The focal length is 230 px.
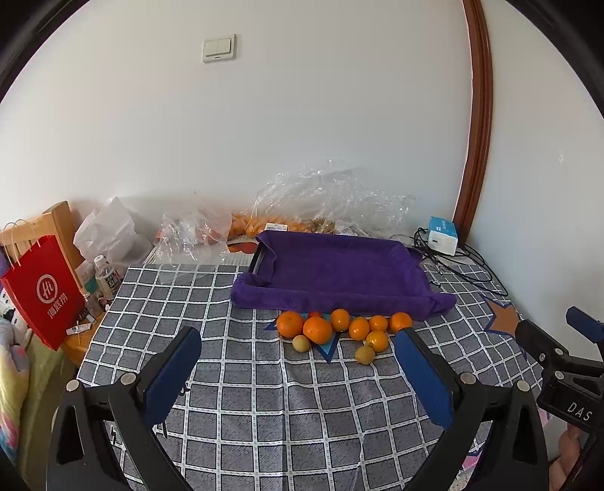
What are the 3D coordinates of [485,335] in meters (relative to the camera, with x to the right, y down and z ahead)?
(0.348, 0.136, 0.313)

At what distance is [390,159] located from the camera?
0.59m

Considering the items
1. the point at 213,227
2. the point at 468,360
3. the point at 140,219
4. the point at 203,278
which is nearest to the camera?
the point at 468,360

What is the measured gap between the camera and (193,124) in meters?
0.50

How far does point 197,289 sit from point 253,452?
0.30m

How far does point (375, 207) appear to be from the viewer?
582 mm

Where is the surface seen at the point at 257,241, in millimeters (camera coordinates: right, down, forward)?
(-103, -52, 569)

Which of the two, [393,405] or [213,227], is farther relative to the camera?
[213,227]

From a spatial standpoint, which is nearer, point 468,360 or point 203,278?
point 468,360

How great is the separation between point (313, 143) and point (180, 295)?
0.49 metres

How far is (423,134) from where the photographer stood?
1.787 feet

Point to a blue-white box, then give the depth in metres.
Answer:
[442, 234], 0.544 metres

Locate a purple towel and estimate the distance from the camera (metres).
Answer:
(339, 270), 0.470 metres

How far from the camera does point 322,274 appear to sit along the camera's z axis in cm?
45.6

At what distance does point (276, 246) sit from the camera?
1.705 ft

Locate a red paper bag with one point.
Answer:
(41, 292)

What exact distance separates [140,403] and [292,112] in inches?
24.95

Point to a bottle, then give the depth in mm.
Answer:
(106, 277), 421 mm

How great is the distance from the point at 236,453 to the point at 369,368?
0.20 meters

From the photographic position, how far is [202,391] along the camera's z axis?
0.794 feet

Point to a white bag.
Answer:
(113, 234)

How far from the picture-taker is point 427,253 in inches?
21.58
